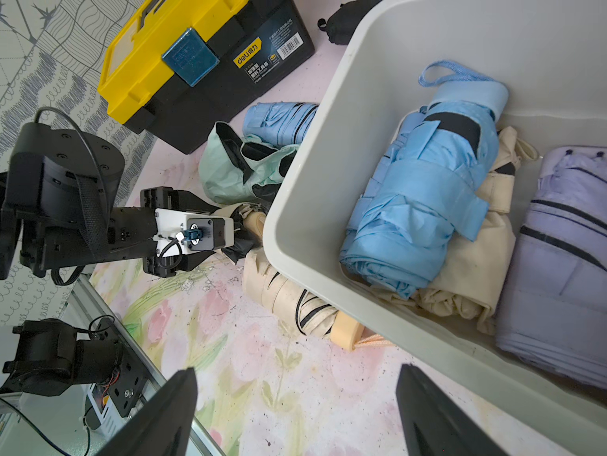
image from the wrist: is it up or down to get on the white rectangular plastic storage box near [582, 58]
up
How far do I need to slide sideways to line up with the white rectangular plastic storage box (centimeters)? Round it. Number only. Positive means left.
-18
What is the depth gap between the gripper fingertips and the white rectangular plastic storage box, along the approach direction only (centimeters)? Round it. Number only.
14
